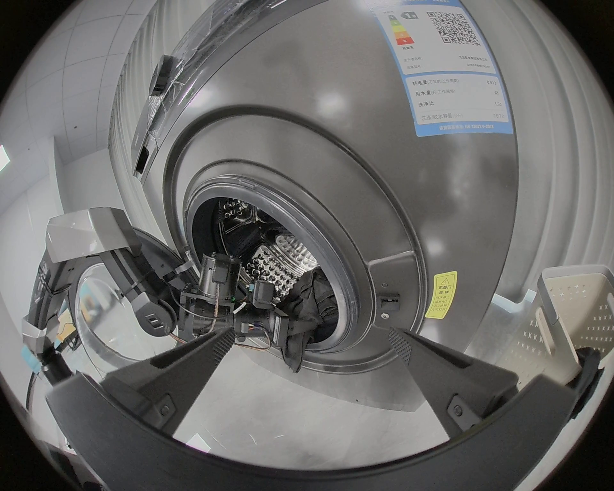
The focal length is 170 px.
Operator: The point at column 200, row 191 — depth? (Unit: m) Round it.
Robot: 0.18 m
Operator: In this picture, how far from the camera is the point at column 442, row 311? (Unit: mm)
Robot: 115 mm
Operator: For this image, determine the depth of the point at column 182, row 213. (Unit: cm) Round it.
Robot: 25 cm
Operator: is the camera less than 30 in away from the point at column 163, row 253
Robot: yes
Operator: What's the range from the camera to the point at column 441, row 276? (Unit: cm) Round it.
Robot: 10 cm
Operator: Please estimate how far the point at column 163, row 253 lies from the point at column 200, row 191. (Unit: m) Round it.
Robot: 0.22 m
